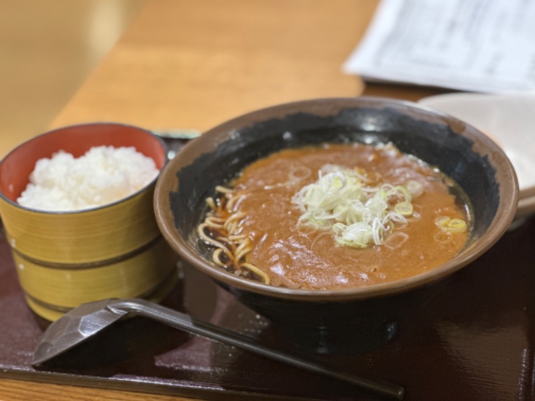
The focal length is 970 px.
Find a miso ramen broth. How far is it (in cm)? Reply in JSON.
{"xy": [336, 218], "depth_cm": 56.6}
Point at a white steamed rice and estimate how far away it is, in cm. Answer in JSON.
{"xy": [87, 178], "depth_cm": 58.9}
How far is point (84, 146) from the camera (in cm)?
63.9
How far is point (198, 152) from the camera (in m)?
0.604
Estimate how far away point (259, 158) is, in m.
0.641
